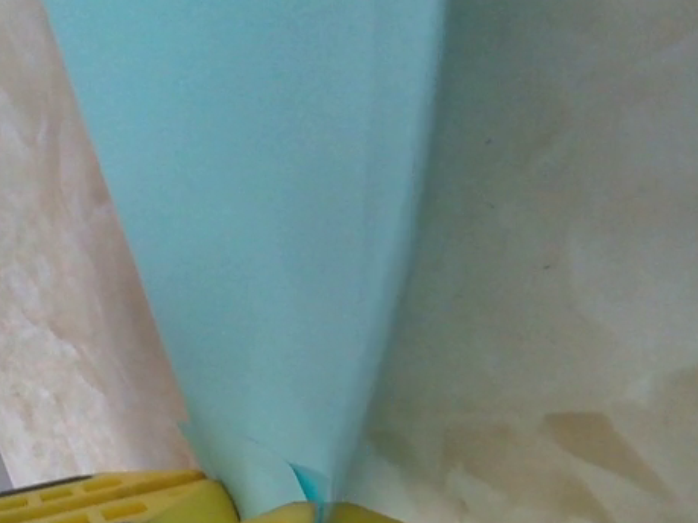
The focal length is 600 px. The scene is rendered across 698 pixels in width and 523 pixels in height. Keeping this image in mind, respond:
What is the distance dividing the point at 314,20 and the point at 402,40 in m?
0.017

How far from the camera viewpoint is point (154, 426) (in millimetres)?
184

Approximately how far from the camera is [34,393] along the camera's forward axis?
0.296 m

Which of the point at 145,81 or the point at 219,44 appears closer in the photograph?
the point at 219,44

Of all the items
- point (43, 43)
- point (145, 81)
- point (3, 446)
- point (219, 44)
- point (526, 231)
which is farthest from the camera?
point (3, 446)

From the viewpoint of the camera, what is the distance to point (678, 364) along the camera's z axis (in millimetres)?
65

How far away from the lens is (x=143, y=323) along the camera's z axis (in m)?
0.167

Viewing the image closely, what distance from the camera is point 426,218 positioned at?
85 millimetres

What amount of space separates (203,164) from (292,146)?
2.9 cm

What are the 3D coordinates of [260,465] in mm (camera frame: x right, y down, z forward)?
(-21, 49, 138)

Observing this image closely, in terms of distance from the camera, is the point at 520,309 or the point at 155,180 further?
the point at 155,180

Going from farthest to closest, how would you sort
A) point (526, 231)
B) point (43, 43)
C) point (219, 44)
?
1. point (43, 43)
2. point (219, 44)
3. point (526, 231)

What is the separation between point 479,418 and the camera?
8.7 cm

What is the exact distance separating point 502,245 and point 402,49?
2.9 cm

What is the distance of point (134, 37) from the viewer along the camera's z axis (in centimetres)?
12.8

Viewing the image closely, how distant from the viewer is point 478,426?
0.287 feet

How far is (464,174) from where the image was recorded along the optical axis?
0.078 meters

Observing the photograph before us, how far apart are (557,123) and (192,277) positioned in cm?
9.3

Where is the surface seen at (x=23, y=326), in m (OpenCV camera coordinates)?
(-0.153, 0.030, 0.272)

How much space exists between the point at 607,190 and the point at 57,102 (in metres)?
0.155

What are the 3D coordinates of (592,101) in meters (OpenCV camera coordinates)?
(0.025, -0.017, 0.065)

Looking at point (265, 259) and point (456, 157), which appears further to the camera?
point (265, 259)

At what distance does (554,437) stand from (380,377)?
1.21 inches
